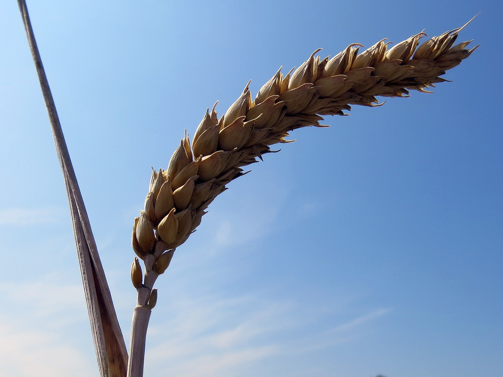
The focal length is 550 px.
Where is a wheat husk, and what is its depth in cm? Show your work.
Position in the image: (289, 116)
Endpoints: (133, 241), (465, 25)
Size in the image = √((465 - 133)² + (241 - 25)²) = 396 px
Physical size ≈ 8.5 cm
Distance = focal length × physical size / size in the image = 550 × 8.5 / 396 = 11.8 cm
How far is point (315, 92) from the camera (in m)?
0.119
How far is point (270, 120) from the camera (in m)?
0.115
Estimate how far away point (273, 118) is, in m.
0.116
